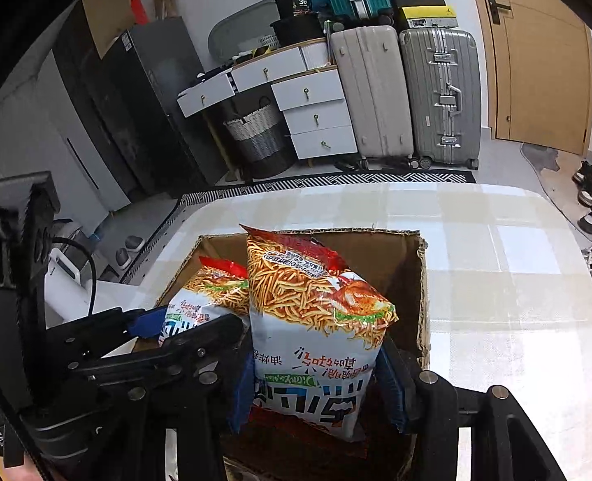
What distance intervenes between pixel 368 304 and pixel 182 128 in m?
2.13

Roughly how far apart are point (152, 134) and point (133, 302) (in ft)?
6.59

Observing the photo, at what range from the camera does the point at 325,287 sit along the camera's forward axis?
96 millimetres

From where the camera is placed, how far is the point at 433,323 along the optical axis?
8.33 inches

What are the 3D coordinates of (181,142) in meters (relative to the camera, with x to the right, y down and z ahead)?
(-0.937, -0.808, 1.803)

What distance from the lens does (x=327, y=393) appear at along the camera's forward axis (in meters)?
0.09

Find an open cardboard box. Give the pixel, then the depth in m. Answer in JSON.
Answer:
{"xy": [423, 280], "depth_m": 0.130}

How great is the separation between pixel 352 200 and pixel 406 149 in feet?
4.05

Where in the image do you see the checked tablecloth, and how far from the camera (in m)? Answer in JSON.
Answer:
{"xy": [511, 271], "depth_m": 0.212}

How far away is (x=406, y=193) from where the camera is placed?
1.213 ft

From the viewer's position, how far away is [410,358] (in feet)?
0.27

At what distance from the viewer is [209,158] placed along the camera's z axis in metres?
2.02

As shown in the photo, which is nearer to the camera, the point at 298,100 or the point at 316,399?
the point at 316,399

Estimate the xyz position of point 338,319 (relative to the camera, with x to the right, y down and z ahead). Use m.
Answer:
(0.015, 0.028, 0.087)

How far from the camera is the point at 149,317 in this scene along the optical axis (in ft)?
0.56

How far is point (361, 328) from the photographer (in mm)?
86

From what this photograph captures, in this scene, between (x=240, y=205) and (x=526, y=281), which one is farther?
(x=240, y=205)

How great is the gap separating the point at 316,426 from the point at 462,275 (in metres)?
0.23

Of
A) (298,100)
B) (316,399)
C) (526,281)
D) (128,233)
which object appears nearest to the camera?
(316,399)
